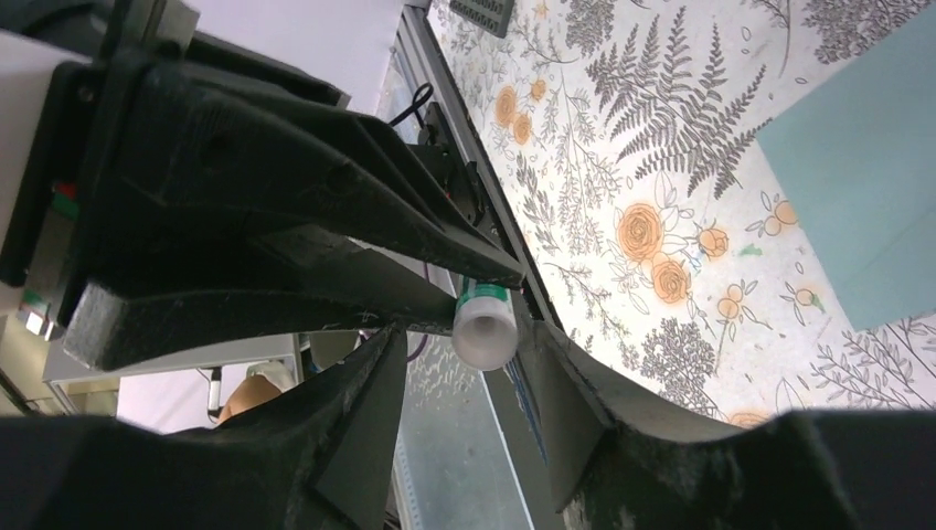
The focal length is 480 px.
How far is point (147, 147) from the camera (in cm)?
8.6
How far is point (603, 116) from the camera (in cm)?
35.3
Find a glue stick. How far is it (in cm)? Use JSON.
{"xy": [486, 336], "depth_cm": 14.1}
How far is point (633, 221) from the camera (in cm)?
33.1
